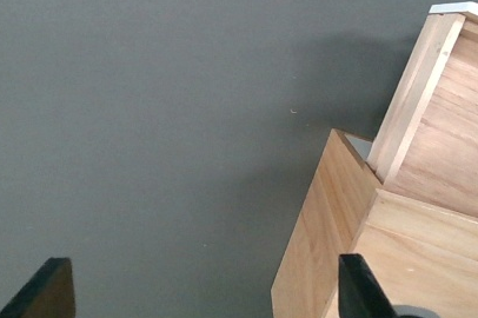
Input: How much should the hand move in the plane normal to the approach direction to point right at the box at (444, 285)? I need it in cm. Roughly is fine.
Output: Right: 20cm, down: 12cm.
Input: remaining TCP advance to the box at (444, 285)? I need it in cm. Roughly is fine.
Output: 24cm.
